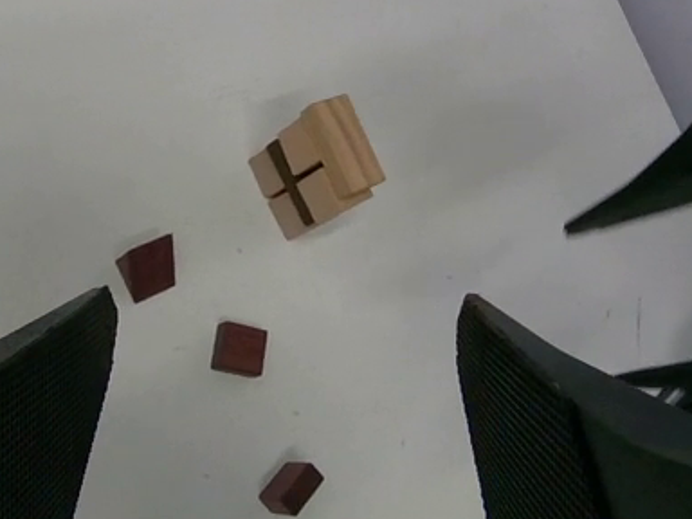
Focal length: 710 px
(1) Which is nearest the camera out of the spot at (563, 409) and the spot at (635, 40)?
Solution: spot at (563, 409)
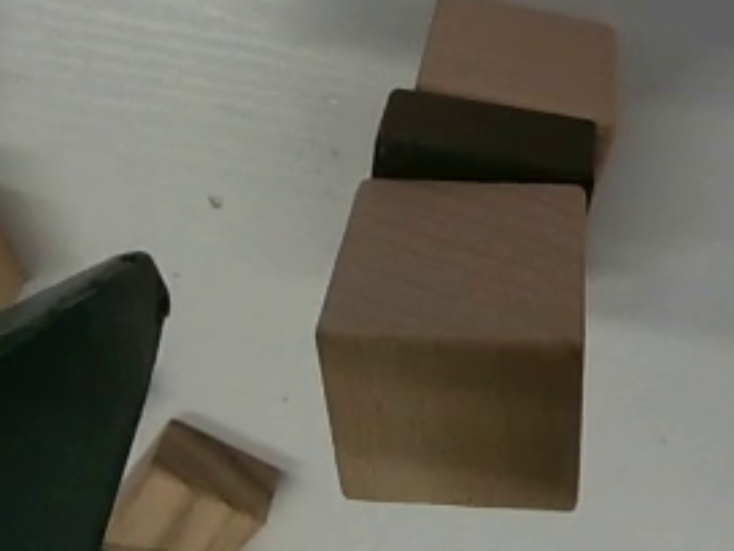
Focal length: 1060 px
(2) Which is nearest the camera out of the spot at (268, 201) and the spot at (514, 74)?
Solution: spot at (514, 74)
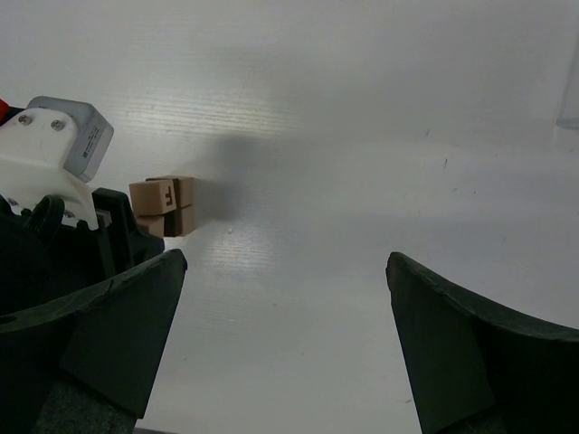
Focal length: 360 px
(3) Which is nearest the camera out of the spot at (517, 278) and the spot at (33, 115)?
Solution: spot at (33, 115)
